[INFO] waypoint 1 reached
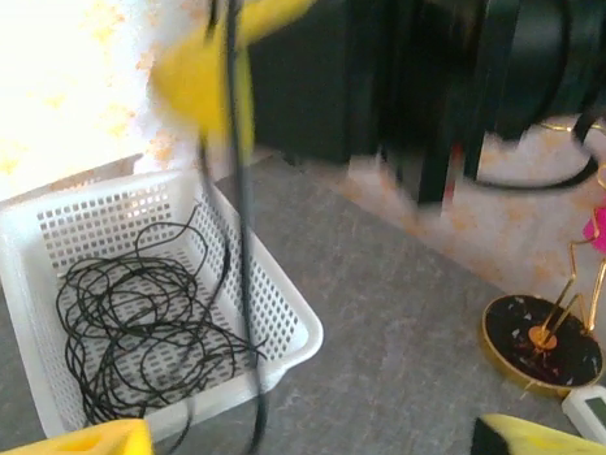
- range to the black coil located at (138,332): 58.9 cm
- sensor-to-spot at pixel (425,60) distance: 15.6 cm
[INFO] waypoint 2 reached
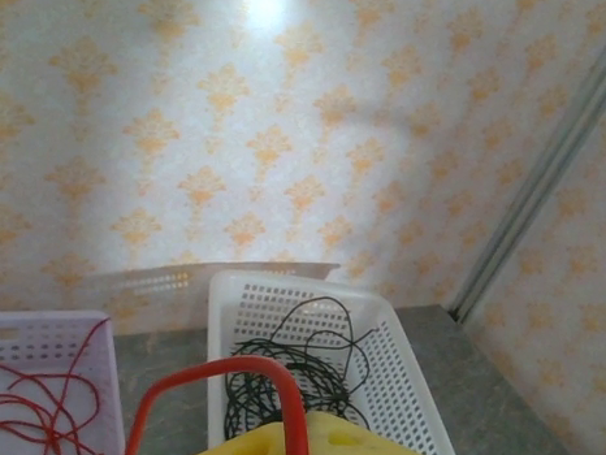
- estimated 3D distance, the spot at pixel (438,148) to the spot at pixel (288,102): 25.7 cm
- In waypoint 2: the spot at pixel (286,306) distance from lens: 72.0 cm
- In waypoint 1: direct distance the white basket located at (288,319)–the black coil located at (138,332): 18.3 cm
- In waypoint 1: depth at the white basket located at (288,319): 54.4 cm
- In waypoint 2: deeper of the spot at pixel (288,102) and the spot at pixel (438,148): the spot at pixel (438,148)
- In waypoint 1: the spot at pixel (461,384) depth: 60.2 cm
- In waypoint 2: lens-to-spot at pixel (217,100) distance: 56.6 cm
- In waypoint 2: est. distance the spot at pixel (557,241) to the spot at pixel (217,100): 60.2 cm
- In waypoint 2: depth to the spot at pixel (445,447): 54.2 cm
